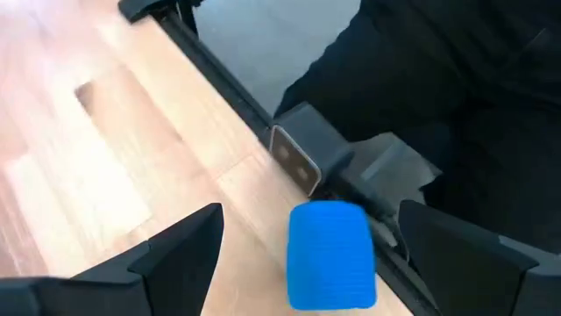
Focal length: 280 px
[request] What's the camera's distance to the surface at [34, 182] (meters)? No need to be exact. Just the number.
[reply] 0.20
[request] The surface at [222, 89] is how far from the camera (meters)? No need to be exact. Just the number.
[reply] 0.24
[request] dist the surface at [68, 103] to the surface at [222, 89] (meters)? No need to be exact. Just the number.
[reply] 0.12
